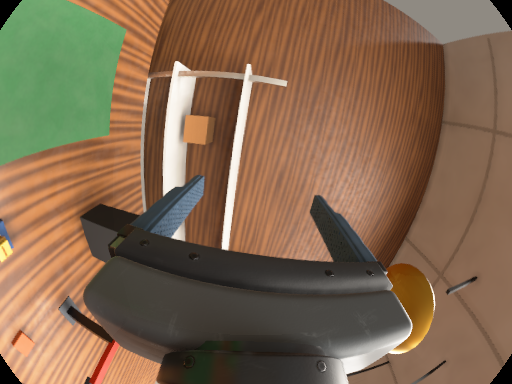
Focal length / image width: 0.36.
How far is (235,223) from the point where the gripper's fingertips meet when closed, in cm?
115.9

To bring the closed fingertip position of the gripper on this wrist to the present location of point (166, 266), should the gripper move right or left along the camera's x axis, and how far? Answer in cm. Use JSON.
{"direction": "left", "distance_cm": 3.7}

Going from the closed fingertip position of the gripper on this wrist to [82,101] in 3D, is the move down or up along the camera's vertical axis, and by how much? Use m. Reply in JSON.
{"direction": "up", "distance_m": 0.173}

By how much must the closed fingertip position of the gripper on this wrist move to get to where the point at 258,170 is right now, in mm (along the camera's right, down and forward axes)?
(13, -144, 981)

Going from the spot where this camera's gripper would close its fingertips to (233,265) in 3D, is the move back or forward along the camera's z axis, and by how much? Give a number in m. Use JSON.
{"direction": "back", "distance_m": 0.140}

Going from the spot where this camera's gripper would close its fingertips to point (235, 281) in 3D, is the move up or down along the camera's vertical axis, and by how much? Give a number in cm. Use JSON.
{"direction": "down", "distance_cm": 2.9}

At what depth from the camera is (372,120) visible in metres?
1.033

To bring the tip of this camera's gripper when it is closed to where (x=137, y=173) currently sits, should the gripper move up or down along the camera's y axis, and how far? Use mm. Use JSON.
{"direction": "up", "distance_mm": 104}

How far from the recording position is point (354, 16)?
2.437ft

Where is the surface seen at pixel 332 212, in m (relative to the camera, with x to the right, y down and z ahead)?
(0.073, 0.019, 0.162)

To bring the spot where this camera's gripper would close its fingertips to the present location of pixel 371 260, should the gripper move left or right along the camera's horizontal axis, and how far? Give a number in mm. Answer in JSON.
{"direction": "right", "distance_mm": 73}

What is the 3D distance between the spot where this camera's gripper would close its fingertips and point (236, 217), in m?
1.132

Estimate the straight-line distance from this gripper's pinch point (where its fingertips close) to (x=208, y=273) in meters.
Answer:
0.151

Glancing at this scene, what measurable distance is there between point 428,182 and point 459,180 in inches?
14.53

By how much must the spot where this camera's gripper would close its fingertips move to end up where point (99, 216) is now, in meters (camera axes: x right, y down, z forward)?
(-0.535, 0.080, 0.248)

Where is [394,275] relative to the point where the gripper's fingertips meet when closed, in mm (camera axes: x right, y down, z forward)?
(468, 281, 241)

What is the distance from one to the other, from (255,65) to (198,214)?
1111 millimetres

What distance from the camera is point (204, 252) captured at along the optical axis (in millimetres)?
72

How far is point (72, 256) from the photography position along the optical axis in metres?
0.401

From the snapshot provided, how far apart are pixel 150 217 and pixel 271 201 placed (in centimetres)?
117.5
